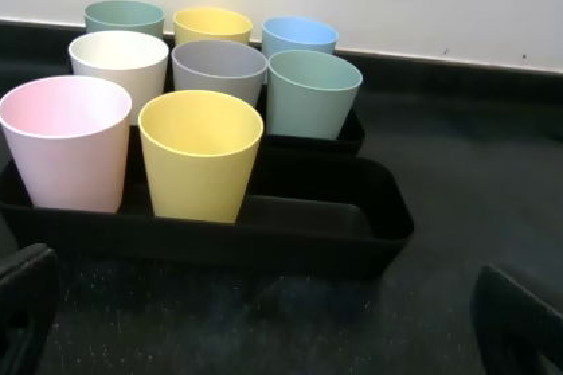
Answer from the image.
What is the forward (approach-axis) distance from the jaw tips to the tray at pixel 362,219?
20.4 centimetres

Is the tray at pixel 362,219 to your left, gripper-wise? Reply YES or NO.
NO

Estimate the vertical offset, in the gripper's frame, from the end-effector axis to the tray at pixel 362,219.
12.2 centimetres down

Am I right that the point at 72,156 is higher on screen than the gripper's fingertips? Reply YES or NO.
YES

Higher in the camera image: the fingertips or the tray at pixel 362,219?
the tray at pixel 362,219

